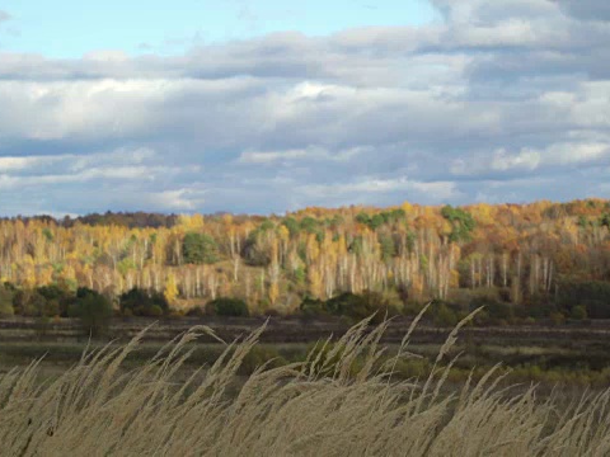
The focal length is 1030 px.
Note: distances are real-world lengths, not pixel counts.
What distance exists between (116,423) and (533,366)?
3845 centimetres

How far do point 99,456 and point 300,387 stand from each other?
157 cm

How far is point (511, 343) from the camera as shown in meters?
59.7

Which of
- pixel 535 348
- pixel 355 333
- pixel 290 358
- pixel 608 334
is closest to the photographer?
pixel 355 333

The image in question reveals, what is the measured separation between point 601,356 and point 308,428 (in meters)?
44.8

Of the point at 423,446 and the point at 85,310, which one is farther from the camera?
the point at 85,310

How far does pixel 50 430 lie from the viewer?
253 inches

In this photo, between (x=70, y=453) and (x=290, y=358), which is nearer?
(x=70, y=453)

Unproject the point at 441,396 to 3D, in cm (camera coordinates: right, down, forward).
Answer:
(336, 414, 2520)

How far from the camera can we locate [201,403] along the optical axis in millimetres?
6391

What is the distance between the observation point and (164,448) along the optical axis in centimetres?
572

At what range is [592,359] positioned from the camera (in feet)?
154

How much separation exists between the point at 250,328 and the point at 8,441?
242 feet

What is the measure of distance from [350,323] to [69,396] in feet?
234

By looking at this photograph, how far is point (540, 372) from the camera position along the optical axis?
38739 mm

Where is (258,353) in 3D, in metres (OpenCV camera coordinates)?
(-1.78, 4.82, 39.44)

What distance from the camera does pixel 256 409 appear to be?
20.7 ft

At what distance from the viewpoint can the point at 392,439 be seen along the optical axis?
22.4 feet

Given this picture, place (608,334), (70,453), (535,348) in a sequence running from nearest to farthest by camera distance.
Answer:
(70,453), (535,348), (608,334)

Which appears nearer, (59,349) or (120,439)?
(120,439)

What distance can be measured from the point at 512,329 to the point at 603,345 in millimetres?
20704

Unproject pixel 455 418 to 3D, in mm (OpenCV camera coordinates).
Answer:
(1013, 1278, 6897)

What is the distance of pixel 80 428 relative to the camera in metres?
5.72
